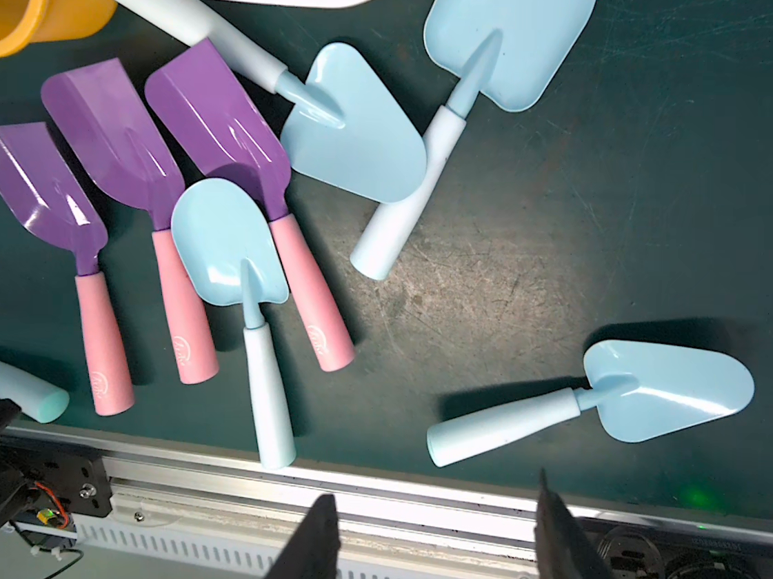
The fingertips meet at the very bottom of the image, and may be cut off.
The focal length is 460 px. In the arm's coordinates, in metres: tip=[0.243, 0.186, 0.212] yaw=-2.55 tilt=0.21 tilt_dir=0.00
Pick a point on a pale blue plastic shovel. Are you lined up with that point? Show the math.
Pale blue plastic shovel: pixel (658, 389)
Where the gripper would land: (489, 235)
Gap right in the image ≈ 0.107 m
Gap up in the image ≈ -0.083 m
Image right, in the arm's axes = (cos(yaw), sin(yaw)) = (cos(-2.55), sin(-2.55)) = (-0.830, -0.558)
Image up, in the arm's axes = (-sin(yaw), cos(yaw)) = (0.558, -0.830)
Move = gap right × image right + gap up × image up = 0.107 × (-0.830, -0.558) + (-0.083) × (0.558, -0.830) = (-0.135, 0.009) m
Goal = tip + move = (0.243, 0.186) + (-0.135, 0.009) = (0.108, 0.195) m
Length of the move = √((-0.135)² + 0.009²) = 0.135 m
Lined up (within 0.02 m)? 0.135 ≥ 0.02, so no
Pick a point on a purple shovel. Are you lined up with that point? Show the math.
Purple shovel: pixel (15, 151)
Where the gripper would land: (489, 235)
Gap right in the image ≈ -0.304 m
Gap up in the image ≈ 0.042 m
Image right, in the arm's axes = (cos(yaw), sin(yaw)) = (cos(-2.55), sin(-2.55)) = (-0.830, -0.558)
Image up, in the arm's axes = (-sin(yaw), cos(yaw)) = (0.558, -0.830)
Move = gap right × image right + gap up × image up = -0.304 × (-0.830, -0.558) + 0.042 × (0.558, -0.830) = (0.276, 0.135) m
Goal = tip + move = (0.243, 0.186) + (0.276, 0.135) = (0.519, 0.321) m
Length of the move = √(0.276² + 0.135²) = 0.307 m
Lined up (within 0.02 m)? 0.307 ≥ 0.02, so no
